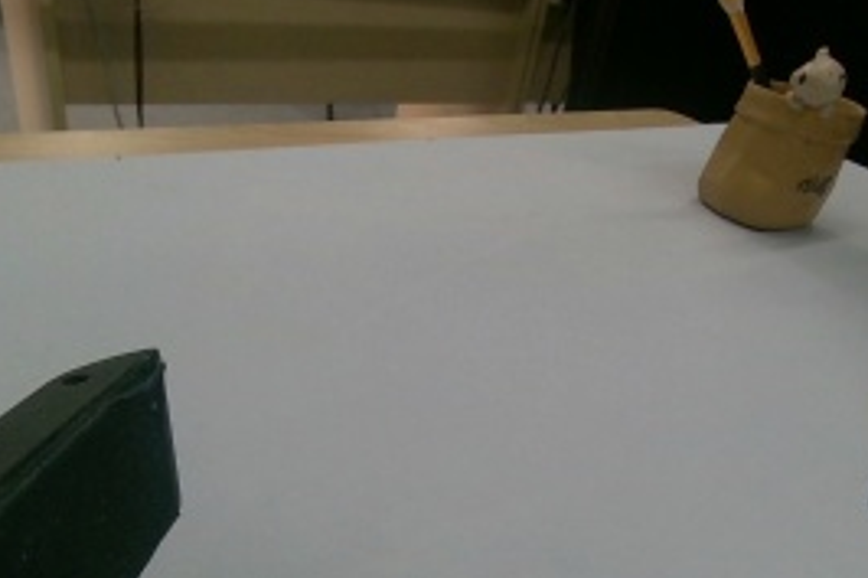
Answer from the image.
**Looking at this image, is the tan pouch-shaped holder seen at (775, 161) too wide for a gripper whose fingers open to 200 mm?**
nope

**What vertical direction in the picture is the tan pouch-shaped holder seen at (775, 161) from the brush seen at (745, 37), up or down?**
down

